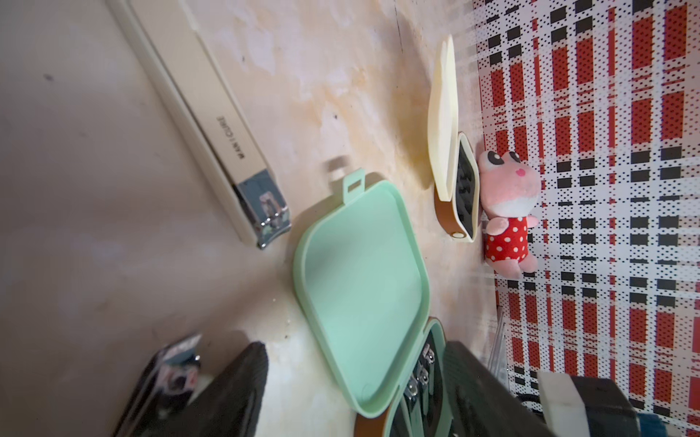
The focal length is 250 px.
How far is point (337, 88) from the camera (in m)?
0.139
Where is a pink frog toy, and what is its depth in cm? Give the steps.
Location: (511, 188)
Edges: (508, 152), (515, 279)
Size in the image = sqrt((515 - 508)^2 + (279 - 152)^2) = 127 px
Real size: about 20.3 cm
Depth = focal length * real size / size in the image = 250 * 20.3 / 127 = 40.0 cm
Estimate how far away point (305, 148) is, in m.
0.119
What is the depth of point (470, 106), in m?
0.396
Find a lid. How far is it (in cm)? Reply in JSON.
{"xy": [443, 111], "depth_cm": 17.5}
